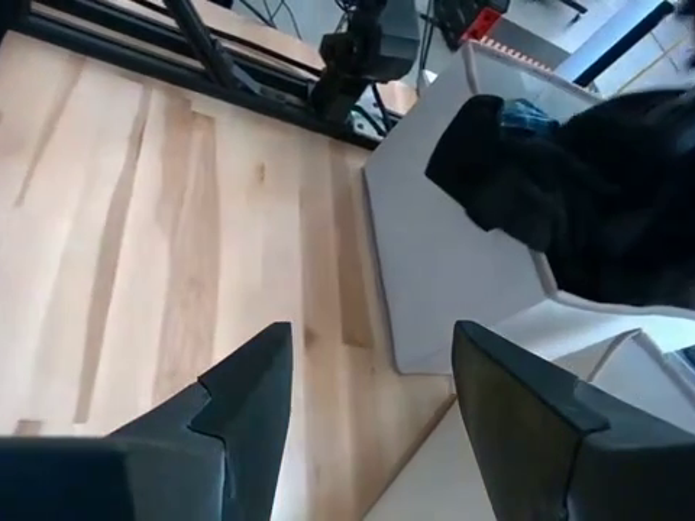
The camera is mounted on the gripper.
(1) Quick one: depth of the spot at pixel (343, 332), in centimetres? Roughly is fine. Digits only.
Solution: 48
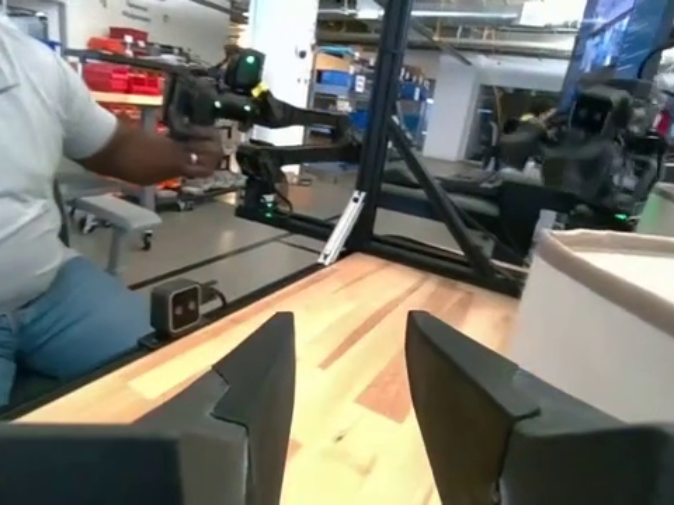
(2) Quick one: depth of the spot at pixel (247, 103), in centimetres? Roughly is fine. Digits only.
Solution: 72
